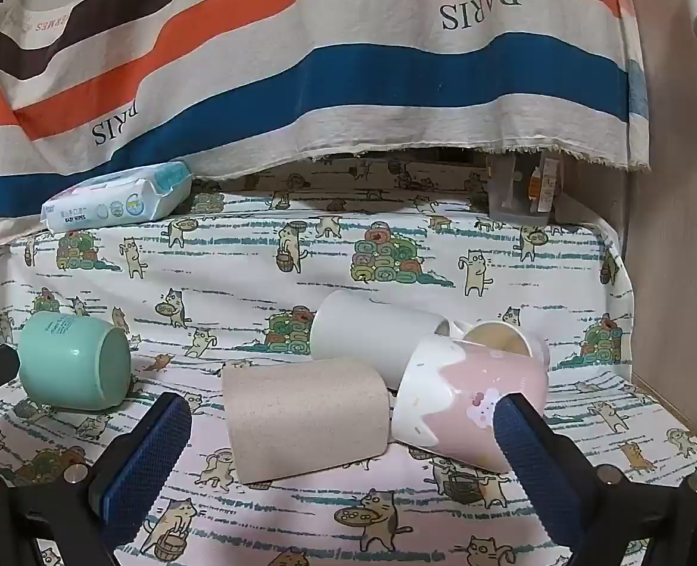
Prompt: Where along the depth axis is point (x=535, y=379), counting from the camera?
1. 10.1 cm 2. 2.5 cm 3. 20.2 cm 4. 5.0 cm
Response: 3

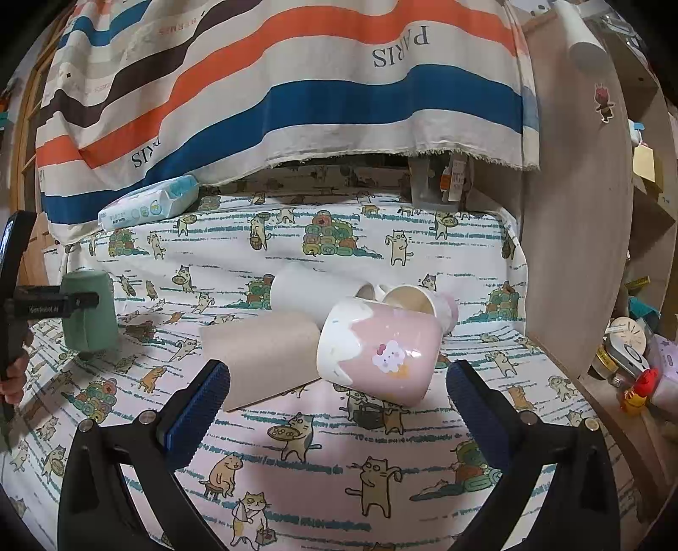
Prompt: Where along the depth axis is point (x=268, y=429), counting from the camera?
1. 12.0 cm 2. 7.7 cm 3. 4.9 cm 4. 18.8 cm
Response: 4

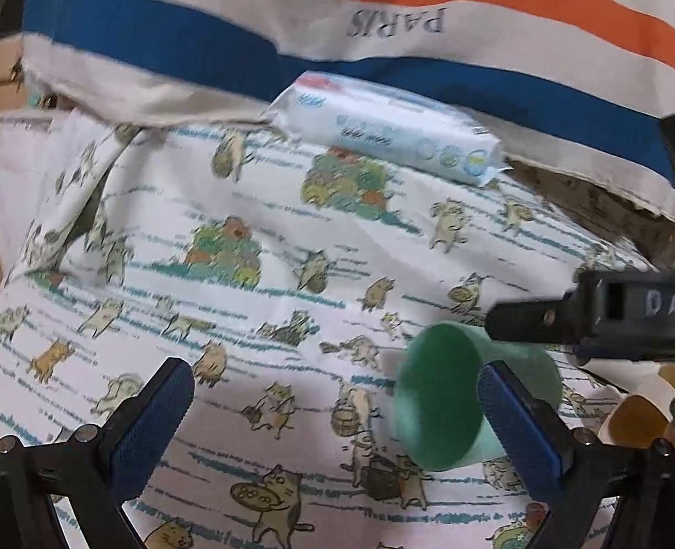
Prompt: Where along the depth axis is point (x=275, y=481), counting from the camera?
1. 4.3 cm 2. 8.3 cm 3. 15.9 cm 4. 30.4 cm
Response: 3

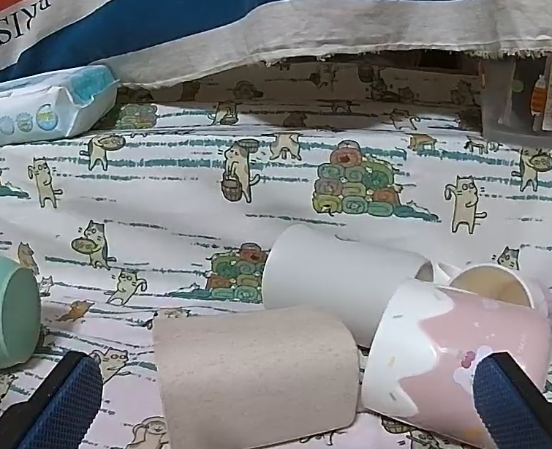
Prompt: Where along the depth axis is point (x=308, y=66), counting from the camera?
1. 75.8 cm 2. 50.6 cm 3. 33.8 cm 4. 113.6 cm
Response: 2

